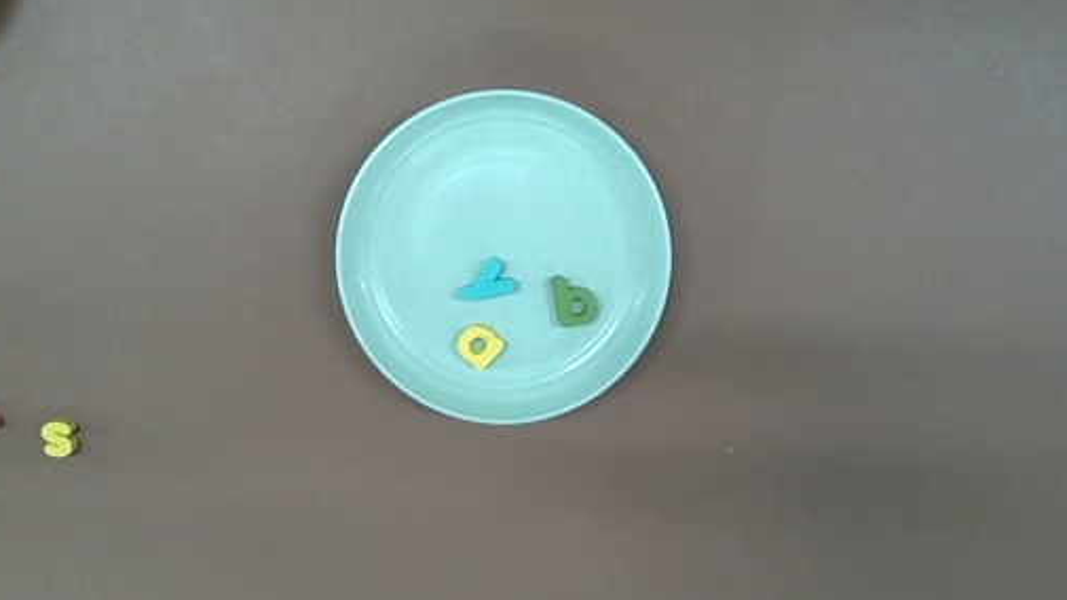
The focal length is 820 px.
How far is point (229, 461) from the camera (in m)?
0.55
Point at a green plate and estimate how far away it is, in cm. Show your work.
Position in the image: (501, 167)
Endpoints: (503, 89), (503, 423)
Apparent size = 423 - 89 = 334 px
Real size ~ 20.0 cm
Distance from the camera = focal length * real size / apparent size = 820 * 20.0 / 334 = 49.1 cm
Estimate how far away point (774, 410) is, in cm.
52.5
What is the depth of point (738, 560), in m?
0.55
